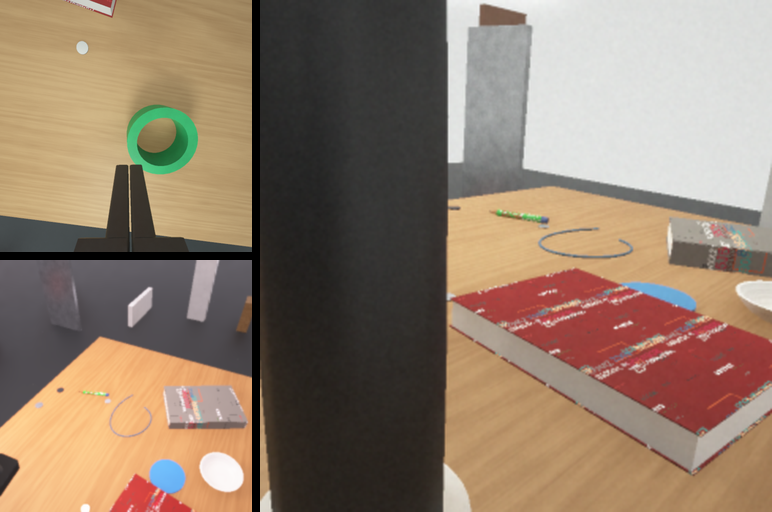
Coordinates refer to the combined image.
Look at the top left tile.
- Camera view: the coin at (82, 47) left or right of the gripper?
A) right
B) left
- B
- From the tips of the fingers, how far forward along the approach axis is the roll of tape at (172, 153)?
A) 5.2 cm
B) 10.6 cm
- B
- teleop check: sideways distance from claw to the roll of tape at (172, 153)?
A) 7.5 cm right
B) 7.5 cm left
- A
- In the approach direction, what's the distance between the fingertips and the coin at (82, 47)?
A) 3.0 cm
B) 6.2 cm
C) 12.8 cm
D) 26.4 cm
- C
